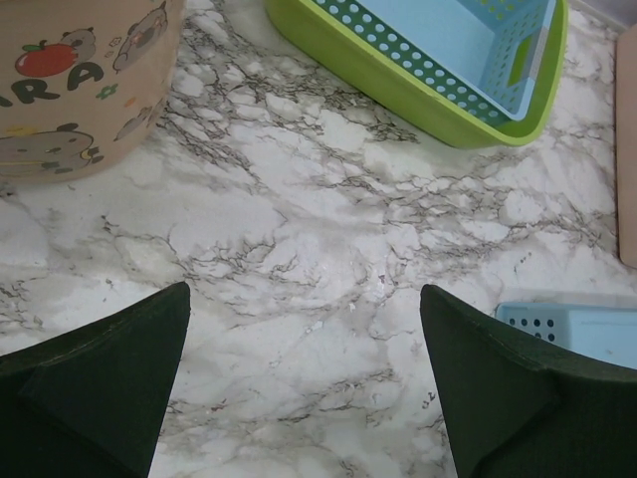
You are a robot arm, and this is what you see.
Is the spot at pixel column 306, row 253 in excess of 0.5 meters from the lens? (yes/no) No
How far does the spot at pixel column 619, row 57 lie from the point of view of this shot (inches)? Approximately 25.1 inches.
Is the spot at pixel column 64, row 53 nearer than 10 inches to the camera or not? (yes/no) Yes
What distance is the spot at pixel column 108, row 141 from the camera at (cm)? About 26.0 centimeters.
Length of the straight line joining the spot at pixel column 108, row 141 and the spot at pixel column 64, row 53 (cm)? About 11.1 centimeters apart.
